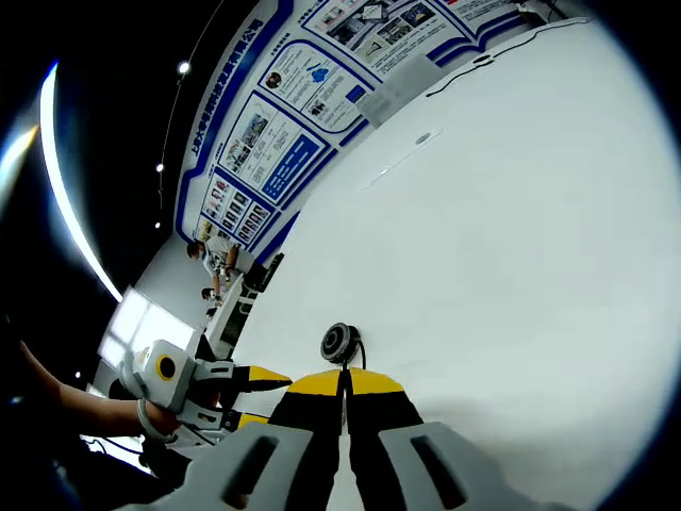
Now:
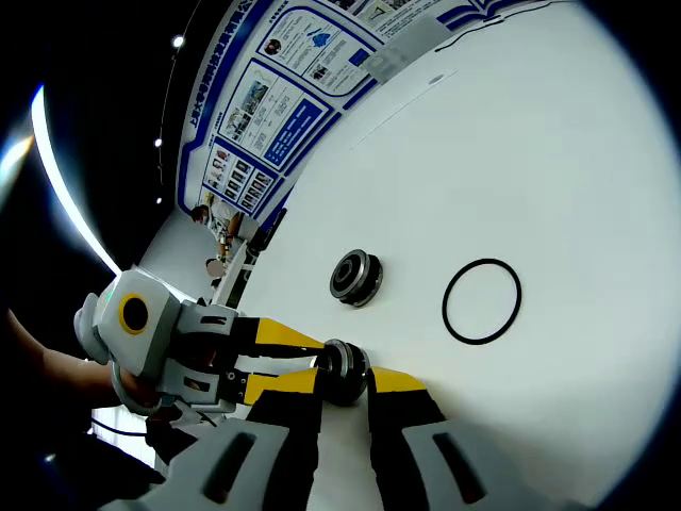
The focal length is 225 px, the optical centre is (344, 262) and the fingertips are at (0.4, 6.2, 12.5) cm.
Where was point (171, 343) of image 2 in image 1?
[189, 387]
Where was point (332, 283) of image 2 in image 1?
[322, 348]
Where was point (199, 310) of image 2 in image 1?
[208, 365]
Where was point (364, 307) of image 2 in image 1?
[347, 364]
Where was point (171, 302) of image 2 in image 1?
[189, 361]
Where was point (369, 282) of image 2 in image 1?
[350, 349]
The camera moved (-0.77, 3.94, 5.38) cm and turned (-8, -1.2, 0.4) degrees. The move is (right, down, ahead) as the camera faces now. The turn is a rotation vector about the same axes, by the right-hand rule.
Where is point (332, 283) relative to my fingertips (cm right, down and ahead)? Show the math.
In image 1: (322, 348)
Lens distortion: too large to triangulate
Depth by eye ~ 17.9 cm
Right of the camera = (x - centre x) * depth / focal length = (332 - 344) * 17.9 / 225 = -1.0 cm
Down from the camera = (y - centre y) * depth / focal length = (283 - 262) * 17.9 / 225 = 1.7 cm
From the fingertips = (right, down, depth) - fingertips = (-1.0, 1.7, 17.9) - (0.4, 6.2, 12.5) = (-1.4, -4.5, 5.4) cm
Would the fingertips close on that exact spot? no
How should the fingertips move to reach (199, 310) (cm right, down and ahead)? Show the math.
In image 1: (208, 365)
Lens distortion: too large to triangulate
Depth by eye ~ 15.3 cm
Right of the camera ~ -11.8 cm
Down from the camera ~ 3.9 cm
From the fingertips = (right, down, depth) - fingertips = (-11.8, 3.9, 15.3) - (0.4, 6.2, 12.5) = (-12.2, -2.3, 2.8) cm
Would the fingertips close on that exact spot? no
